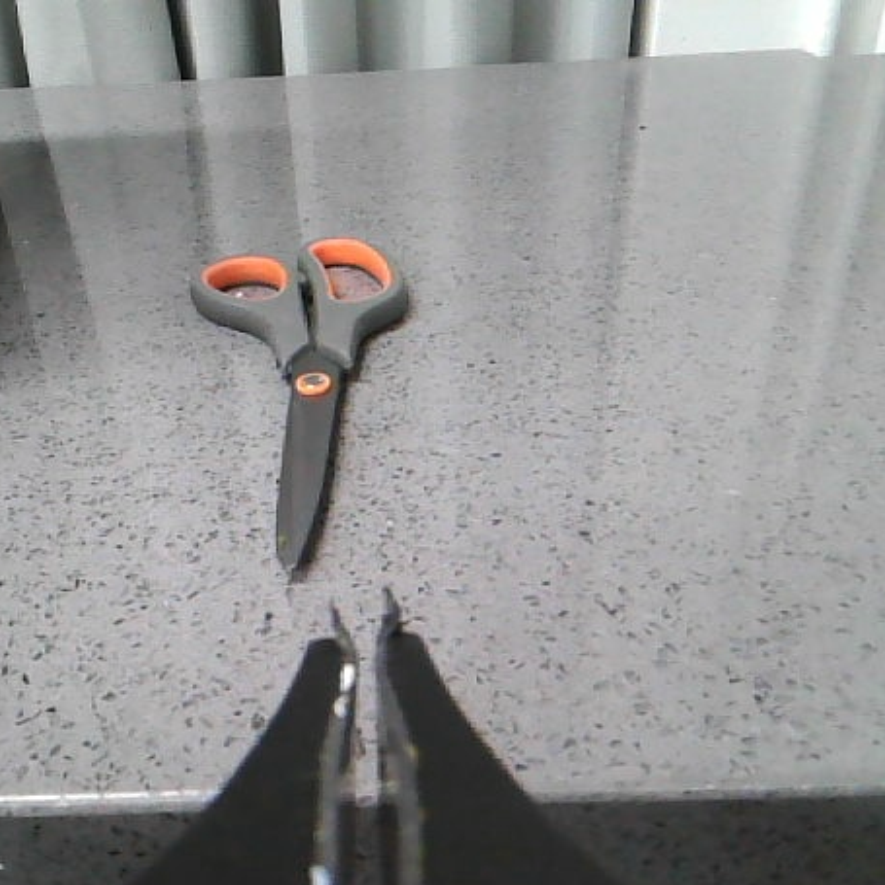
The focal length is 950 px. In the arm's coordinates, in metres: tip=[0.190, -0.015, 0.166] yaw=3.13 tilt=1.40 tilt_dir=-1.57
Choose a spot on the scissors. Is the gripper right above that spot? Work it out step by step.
Scissors: pixel (306, 349)
Where the gripper would land: below the picture
Error right in the picture ≈ -0.019 m
Error up in the picture ≈ 0.196 m
Picture right, in the arm's axes = (cos(yaw), sin(yaw)) = (cos(3.13), sin(3.13)) = (-1.000, 0.012)
Picture up, in the arm's axes = (-sin(yaw), cos(yaw)) = (-0.012, -1.000)
Move = error right * picture right + error up * picture up = -0.019 * (-1.000, 0.012) + 0.196 * (-0.012, -1.000) = (0.017, -0.196) m
New position = tip + move = (0.190, -0.015) + (0.017, -0.196) = (0.207, -0.211) m
Length of the move = sqrt(0.017^2 + (-0.196)^2) = 0.197 m
Lined up (within 0.02 m)? 0.197 >= 0.02, so no
